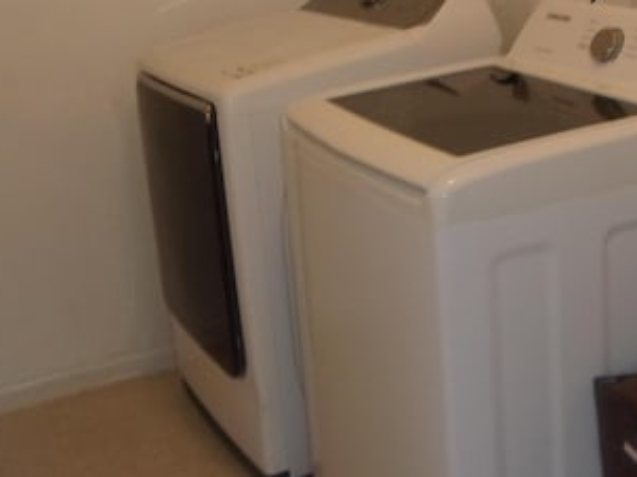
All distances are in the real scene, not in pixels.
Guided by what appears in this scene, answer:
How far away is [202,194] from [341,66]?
1.30 ft

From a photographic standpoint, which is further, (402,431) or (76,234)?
(76,234)

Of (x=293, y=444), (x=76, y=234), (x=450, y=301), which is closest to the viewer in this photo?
(x=450, y=301)

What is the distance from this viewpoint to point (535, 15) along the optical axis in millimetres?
1976

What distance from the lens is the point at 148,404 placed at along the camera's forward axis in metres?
2.74

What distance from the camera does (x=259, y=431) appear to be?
7.37 ft

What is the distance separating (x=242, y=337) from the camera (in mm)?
2179

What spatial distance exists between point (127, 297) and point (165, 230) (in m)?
0.45

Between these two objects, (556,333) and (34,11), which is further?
(34,11)

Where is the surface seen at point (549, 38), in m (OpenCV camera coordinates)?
(0.43, -0.37, 1.91)

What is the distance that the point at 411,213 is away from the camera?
4.67ft

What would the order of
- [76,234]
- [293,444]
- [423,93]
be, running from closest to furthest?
1. [423,93]
2. [293,444]
3. [76,234]

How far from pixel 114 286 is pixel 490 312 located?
1.56 m

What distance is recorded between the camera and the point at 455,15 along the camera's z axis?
6.91ft

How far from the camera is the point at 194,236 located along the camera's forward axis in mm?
2249

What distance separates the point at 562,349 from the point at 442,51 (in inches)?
31.2

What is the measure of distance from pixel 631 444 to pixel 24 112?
1.72m

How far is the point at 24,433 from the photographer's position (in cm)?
267

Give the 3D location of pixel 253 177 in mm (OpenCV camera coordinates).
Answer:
(-127, -120, 2032)

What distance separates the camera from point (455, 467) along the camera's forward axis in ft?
4.92

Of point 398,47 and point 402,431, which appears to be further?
point 398,47

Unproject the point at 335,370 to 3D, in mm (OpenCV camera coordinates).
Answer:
(30, 228, 1821)

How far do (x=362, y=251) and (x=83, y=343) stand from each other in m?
1.43
